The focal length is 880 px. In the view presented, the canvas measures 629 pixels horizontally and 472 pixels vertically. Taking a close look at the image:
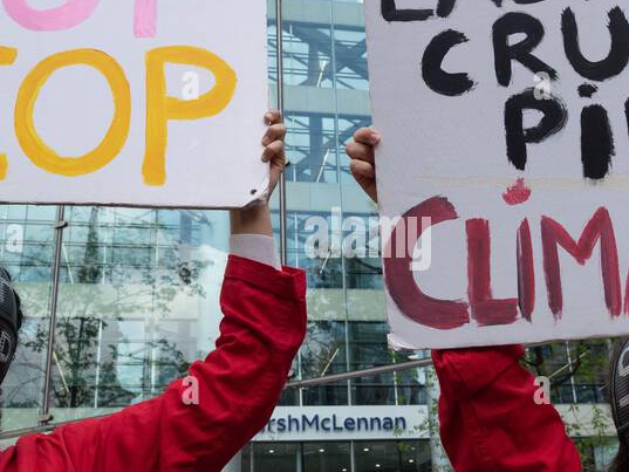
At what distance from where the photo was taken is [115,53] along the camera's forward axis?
7.55ft

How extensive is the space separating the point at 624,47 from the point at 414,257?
0.72m

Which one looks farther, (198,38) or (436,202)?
(198,38)

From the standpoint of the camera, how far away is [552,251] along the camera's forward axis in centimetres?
191

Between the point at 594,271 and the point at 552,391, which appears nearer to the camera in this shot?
the point at 594,271

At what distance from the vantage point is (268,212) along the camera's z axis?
219 centimetres

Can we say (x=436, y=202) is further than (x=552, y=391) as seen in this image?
No

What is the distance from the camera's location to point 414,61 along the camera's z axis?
2.08m

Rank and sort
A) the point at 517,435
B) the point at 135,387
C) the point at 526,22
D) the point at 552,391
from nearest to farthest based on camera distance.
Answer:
the point at 517,435 < the point at 526,22 < the point at 552,391 < the point at 135,387

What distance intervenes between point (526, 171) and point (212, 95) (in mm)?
802

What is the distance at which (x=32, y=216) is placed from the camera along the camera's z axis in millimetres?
10916

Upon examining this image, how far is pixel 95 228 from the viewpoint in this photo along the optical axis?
10556 mm

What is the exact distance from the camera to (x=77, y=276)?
1018 cm

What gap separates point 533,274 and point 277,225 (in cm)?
644

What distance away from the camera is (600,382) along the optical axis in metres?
9.05

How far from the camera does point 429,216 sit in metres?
1.96

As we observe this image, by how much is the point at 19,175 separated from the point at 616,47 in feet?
4.69

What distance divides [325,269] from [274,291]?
27.3ft

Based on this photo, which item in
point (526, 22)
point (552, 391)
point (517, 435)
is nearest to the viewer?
point (517, 435)

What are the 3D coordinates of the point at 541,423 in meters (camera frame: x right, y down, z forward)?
(0.46, 0.38, 1.75)

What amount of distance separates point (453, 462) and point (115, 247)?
9.04 metres

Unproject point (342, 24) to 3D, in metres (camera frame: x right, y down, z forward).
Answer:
(0.29, -2.02, 8.62)

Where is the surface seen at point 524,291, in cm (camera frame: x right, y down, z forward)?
(45, 12, 187)
